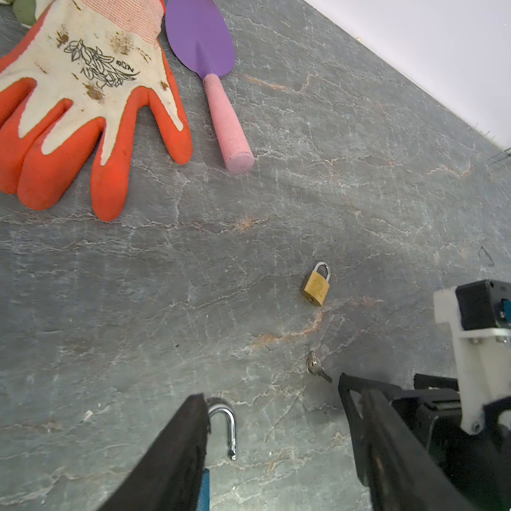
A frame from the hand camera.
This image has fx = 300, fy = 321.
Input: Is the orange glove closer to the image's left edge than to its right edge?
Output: yes
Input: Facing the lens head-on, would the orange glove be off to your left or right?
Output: right
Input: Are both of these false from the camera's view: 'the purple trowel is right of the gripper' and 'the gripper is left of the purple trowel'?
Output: yes
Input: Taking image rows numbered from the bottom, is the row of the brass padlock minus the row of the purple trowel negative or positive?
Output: negative
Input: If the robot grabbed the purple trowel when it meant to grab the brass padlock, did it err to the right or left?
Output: left
